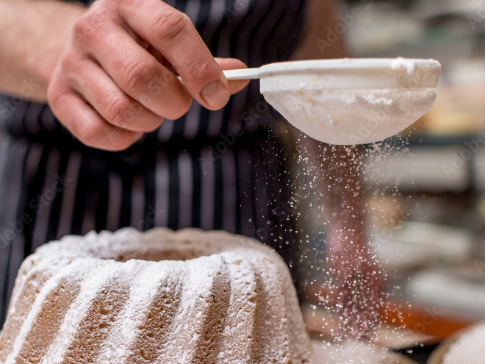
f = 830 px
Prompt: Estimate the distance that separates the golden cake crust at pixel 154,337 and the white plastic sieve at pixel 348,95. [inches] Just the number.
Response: 8.1

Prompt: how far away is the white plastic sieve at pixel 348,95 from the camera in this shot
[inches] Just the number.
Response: 20.2

